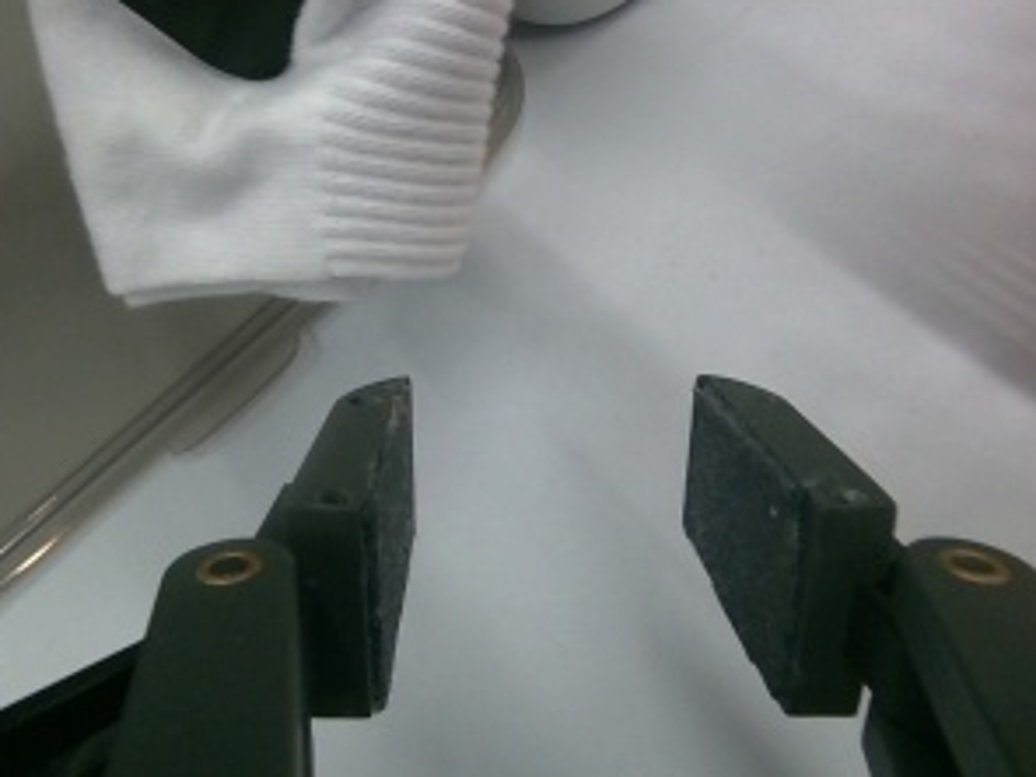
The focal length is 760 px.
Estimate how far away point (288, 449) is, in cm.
18.3
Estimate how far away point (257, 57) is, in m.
0.117
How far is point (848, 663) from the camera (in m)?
0.076
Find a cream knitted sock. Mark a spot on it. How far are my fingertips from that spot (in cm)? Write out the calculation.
Where the fingertips would meet: at (551, 443), depth: about 11.2 cm
Cream knitted sock: at (288, 183), depth: about 12.6 cm
Forward = object depth - fingertip depth = 12.6 - 11.2 = 1.4 cm
Right of the fingertips: about -4.2 cm
Down from the fingertips: about -4.2 cm
Total distance = sqrt(forward^2 + right^2 + down^2) = sqrt(1.4^2 + (-4.2)^2 + (-4.2)^2) = 6.1 cm
